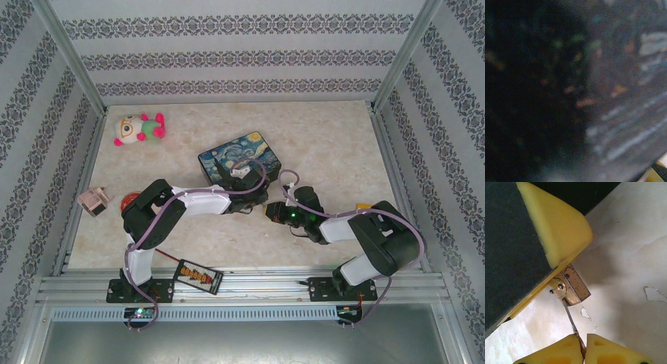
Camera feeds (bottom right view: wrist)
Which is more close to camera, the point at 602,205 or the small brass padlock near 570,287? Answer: small brass padlock near 570,287
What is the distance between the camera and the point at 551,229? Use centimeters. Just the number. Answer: 7.3
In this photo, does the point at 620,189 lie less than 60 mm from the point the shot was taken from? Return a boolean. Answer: False
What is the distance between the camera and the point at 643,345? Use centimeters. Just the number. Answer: 8.8
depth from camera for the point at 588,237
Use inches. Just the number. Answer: 3.6
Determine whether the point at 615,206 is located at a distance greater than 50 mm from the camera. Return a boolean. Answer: True
